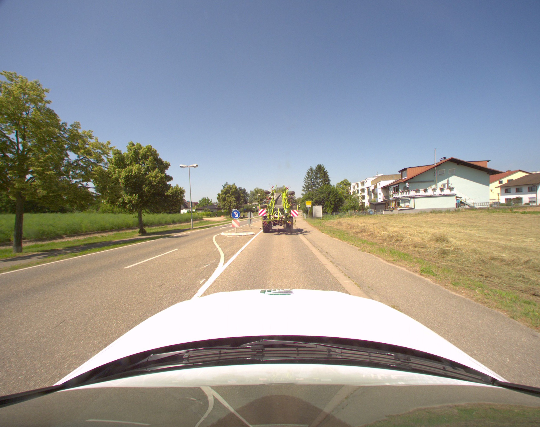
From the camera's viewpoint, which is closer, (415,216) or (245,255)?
(245,255)

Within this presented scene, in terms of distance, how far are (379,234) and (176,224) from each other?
32609 mm

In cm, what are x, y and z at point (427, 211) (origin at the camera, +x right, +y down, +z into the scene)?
(2445, -10, 3217)

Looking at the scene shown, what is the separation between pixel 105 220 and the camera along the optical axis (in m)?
24.2

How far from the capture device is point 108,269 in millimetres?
5746

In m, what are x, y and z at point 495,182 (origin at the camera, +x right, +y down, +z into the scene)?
(71.09, -9.47, 64.89)

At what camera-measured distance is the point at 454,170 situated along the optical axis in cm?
3604

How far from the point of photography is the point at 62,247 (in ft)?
44.0

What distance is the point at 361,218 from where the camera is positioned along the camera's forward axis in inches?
1230

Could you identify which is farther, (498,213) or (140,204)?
(498,213)

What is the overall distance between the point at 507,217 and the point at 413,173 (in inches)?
770

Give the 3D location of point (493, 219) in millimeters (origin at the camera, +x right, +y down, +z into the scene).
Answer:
(22168, 702, 20355)

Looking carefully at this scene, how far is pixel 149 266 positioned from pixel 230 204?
51.0m

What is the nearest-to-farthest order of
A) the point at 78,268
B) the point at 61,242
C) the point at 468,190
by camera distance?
the point at 78,268
the point at 61,242
the point at 468,190

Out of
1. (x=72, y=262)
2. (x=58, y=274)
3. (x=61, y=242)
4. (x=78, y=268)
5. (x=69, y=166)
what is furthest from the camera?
(x=61, y=242)

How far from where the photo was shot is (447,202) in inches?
1277

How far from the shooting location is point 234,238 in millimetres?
12284

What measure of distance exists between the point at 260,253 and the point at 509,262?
27.0 feet

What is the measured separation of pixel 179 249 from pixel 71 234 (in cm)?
1778

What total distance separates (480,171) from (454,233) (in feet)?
109

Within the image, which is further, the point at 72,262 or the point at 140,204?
the point at 140,204

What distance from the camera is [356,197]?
79.8 m

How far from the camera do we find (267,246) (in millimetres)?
9333
